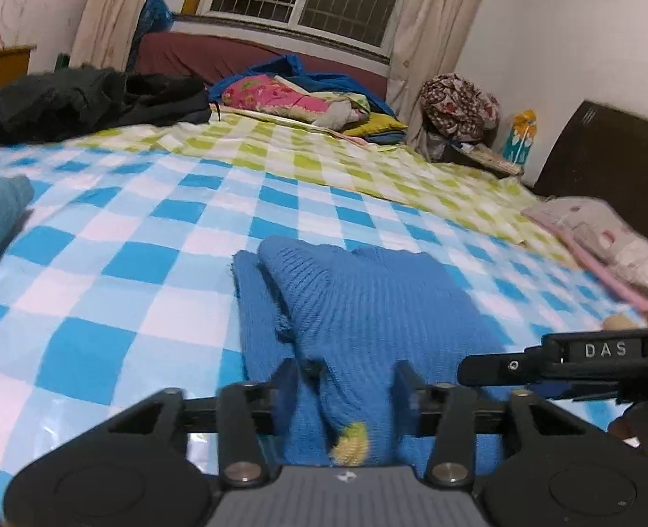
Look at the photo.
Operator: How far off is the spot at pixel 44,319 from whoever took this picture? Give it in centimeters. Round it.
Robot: Estimated at 18 centimeters.
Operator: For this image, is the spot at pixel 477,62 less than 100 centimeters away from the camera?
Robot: no
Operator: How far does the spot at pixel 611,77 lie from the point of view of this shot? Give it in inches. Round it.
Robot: Depth: 42 inches.
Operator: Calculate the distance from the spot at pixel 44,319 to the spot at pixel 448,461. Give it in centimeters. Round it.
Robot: Looks like 24 centimeters.
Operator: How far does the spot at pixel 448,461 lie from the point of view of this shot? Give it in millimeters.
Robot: Roughly 59 millimeters from the viewpoint.
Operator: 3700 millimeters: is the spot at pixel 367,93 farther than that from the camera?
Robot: no
